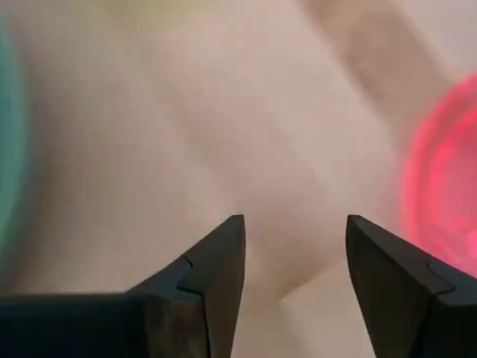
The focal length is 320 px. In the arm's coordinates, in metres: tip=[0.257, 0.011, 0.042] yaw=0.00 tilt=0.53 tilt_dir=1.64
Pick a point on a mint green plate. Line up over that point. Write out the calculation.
Mint green plate: pixel (1, 177)
Going straight down, the gripper lands at: (292, 235)
Error right in the image ~ -0.132 m
Error up in the image ~ 0.025 m
Image right, in the arm's axes = (cos(yaw), sin(yaw)) = (cos(0.00), sin(0.00)) = (1.000, 0.000)
Image up, in the arm's axes = (-sin(yaw), cos(yaw)) = (0.000, 1.000)
Move = error right * image right + error up * image up = -0.132 * (1.000, 0.000) + 0.025 * (0.000, 1.000) = (-0.132, 0.025) m
Goal = tip + move = (0.257, 0.011) + (-0.132, 0.025) = (0.125, 0.036) m
Distance to move = sqrt((-0.132)**2 + 0.025**2) = 0.134 m
Lined up before moving (within 0.02 m)? 0.134 >= 0.02, so no
